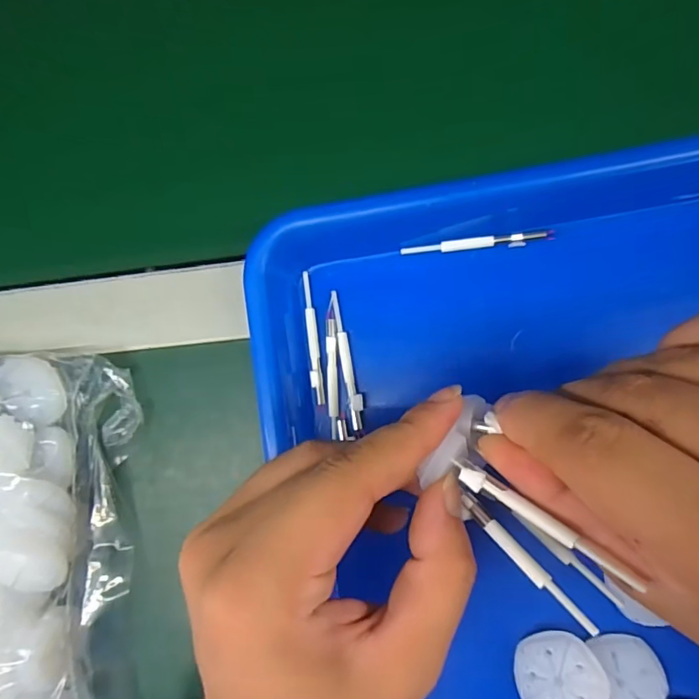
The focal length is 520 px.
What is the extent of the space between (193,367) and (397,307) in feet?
0.37

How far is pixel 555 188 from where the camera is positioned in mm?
239

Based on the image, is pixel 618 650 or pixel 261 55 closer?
pixel 618 650

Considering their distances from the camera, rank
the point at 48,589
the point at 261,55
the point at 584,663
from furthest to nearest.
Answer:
the point at 261,55 > the point at 48,589 > the point at 584,663

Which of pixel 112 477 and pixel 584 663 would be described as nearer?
pixel 584 663

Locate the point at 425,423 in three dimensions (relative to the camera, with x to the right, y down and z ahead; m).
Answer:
(0.024, 0.023, 0.160)

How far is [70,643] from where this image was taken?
25.2cm

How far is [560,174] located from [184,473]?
0.775 feet

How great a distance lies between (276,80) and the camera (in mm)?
748

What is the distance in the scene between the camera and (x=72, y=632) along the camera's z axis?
0.828ft

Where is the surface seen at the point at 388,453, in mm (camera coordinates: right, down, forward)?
(12, 31, 153)

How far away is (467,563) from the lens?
16.0 centimetres

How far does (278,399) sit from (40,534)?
13.5 cm

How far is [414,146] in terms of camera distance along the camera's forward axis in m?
0.83

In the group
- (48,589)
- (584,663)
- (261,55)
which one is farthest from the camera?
(261,55)

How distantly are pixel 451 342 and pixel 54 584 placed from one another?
8.96 inches

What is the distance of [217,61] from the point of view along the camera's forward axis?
706 millimetres

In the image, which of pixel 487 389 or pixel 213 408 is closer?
pixel 487 389

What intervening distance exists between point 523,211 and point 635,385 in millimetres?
131

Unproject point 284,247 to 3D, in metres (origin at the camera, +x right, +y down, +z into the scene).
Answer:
(-0.029, -0.046, 0.243)

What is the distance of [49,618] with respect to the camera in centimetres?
24.8

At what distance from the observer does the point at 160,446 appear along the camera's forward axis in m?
0.28

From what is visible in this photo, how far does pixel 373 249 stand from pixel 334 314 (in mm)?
37
